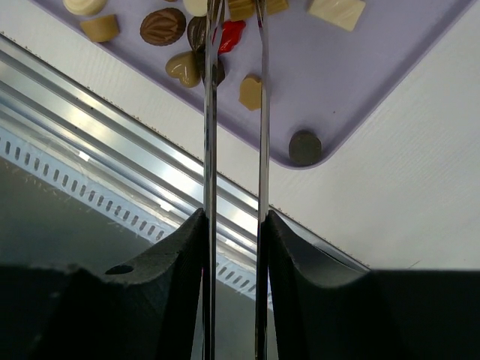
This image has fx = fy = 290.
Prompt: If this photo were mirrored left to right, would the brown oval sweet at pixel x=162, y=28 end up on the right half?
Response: yes

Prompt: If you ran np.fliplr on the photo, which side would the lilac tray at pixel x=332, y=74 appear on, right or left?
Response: left

